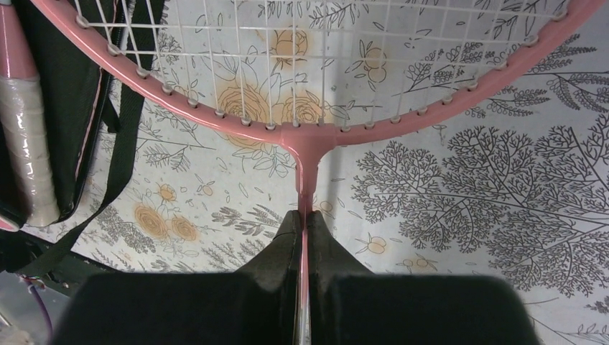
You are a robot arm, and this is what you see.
> What's the range from the camera to the surface at [150, 175]? (in cm) Tell me briefly.
The camera is 26.1 centimetres from the surface at [150, 175].
> Report the depth value at the surface at [587, 142]. (in cm) Tell me briefly.
The surface at [587, 142] sits about 13.4 centimetres away.
> The surface at [295, 109] from the surface at [150, 175], distance? (in cm) Tell me briefly.
Around 15.5 centimetres, point to point.
> Estimate depth: the surface at [295, 109]. (in cm) Tell me briefly.
It's roughly 17.8 centimetres from the lens.
> What distance is the surface at [241, 77] from the camera at? (in cm) Tell me briefly.
I'd say 18.2 centimetres.
> So how far away from us is the surface at [442, 85] in this picture? (in cm) Tell me briefly.
Around 14.4 centimetres.
> In this picture, how far from the camera is the surface at [27, 130]? (in cm) Tell me briefly.
About 24.2 centimetres.
> Length of the straight line joining the surface at [442, 85] and the surface at [27, 130]? (in cm) Tell me briefly.
Looks like 30.0 centimetres.
